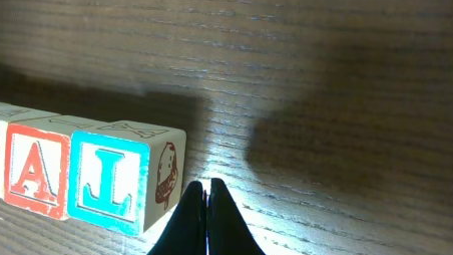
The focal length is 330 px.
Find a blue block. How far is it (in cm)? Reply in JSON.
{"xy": [108, 159], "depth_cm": 10.3}
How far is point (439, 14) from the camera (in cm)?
9.9
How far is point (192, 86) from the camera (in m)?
0.126
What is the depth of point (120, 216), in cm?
10.2
